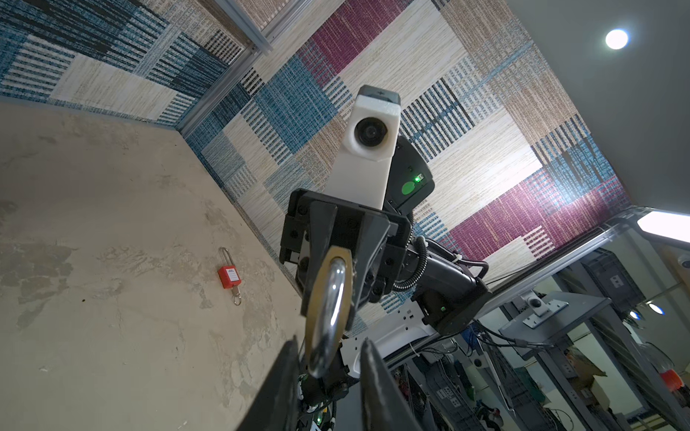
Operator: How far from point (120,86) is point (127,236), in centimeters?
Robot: 36.3 centimeters.
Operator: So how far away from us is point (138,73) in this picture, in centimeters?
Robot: 55.8 centimeters.
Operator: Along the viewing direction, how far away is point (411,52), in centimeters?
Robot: 71.0 centimeters.
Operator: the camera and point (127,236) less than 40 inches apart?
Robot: Yes.
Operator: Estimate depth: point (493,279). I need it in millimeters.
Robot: 816 millimeters.
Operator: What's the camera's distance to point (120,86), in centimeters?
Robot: 54.9 centimeters.
